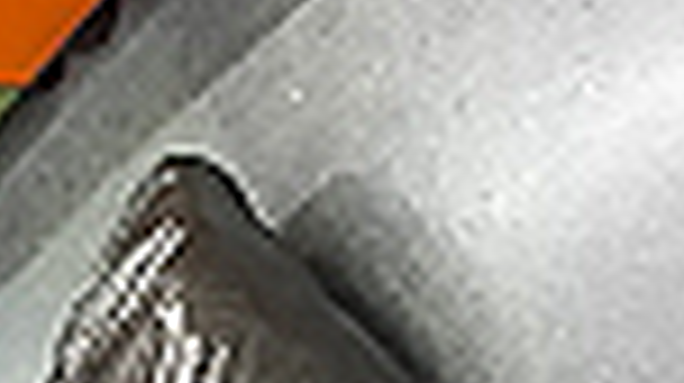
What's the depth to the spot at (451,104)? Round it.

~70 centimeters.

Looking at this photo, is the spot at (433,223) or the spot at (624,241) farther from where the picture was taken?

The spot at (433,223).

Under 60 centimeters from the camera, the spot at (305,186)?

No.

Depth to the spot at (451,259), please. Round it.

~69 centimeters.

nearer the camera? the spot at (232,351) or the spot at (86,223)

The spot at (232,351).

